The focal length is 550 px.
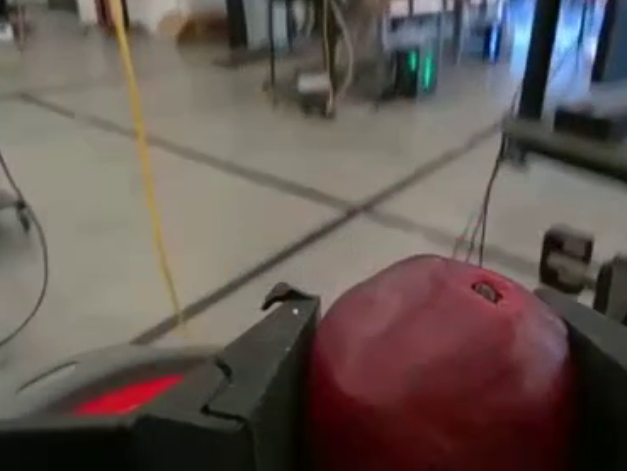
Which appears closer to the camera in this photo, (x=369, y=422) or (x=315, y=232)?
(x=369, y=422)

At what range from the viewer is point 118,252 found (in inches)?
104.43

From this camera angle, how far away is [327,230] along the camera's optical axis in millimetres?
2774

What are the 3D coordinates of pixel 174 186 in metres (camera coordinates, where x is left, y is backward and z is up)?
(0.793, -3.287, 0.288)

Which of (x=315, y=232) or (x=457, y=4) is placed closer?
(x=315, y=232)

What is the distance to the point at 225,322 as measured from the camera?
7.078 ft

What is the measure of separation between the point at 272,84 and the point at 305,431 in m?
5.172

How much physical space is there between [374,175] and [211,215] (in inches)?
40.10

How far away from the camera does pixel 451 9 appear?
4.789 metres

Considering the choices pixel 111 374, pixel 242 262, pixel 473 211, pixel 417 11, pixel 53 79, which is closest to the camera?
pixel 111 374

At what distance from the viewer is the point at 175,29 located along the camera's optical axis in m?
6.183

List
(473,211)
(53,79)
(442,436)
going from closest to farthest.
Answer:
1. (442,436)
2. (473,211)
3. (53,79)

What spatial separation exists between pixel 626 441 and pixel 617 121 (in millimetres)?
1013

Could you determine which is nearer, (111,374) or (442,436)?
(442,436)

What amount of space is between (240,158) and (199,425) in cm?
364.4

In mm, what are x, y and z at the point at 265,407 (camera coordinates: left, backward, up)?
(6, -72, -22)

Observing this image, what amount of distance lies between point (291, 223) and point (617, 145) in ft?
6.654

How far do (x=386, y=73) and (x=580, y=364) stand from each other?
486.3 centimetres

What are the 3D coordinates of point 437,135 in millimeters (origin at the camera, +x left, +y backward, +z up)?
(-932, -4017, 750)

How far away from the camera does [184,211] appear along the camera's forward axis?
299.8 centimetres

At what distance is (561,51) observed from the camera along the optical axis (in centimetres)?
99.7

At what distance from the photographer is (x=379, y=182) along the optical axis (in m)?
3.277

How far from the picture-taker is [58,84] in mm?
5320
